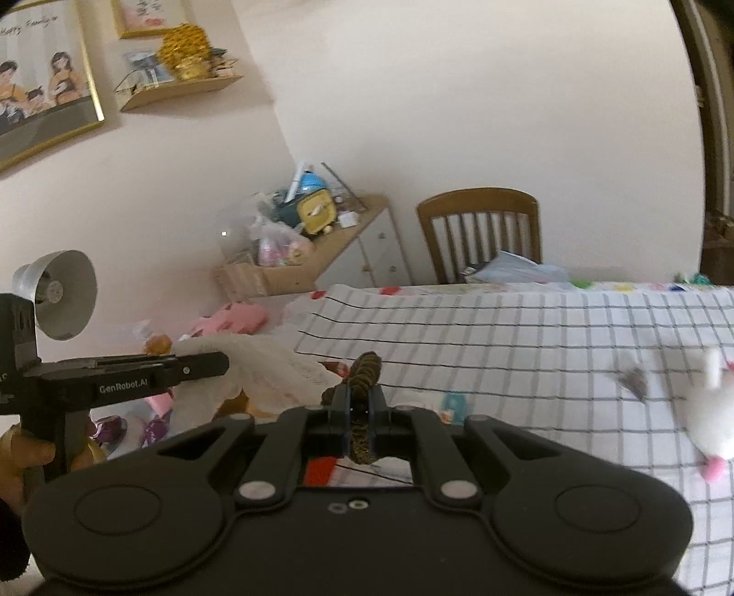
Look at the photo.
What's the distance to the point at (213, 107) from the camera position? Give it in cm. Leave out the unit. 95.4
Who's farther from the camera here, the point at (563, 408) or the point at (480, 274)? point at (480, 274)
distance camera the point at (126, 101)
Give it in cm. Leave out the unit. 63.5
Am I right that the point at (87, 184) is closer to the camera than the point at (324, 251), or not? Yes.
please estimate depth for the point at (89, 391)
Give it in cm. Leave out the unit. 14.8
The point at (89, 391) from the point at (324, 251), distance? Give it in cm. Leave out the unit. 87.7
